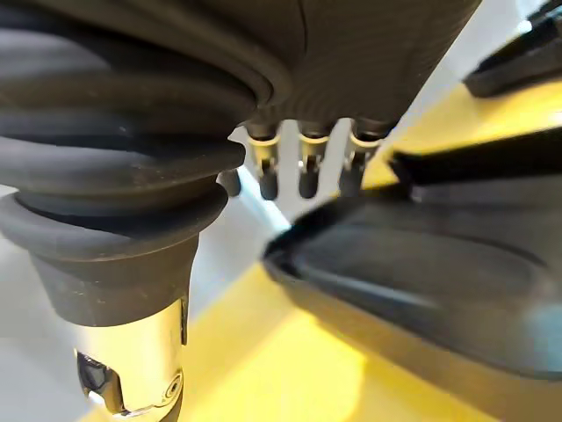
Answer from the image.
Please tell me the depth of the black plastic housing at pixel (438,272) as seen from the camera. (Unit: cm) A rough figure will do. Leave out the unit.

14

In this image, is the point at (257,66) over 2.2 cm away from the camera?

yes

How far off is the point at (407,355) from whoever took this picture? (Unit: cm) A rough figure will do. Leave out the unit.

13

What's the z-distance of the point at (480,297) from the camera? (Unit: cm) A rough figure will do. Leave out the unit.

13

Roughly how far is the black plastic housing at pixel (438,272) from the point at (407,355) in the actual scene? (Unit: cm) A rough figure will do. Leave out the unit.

5

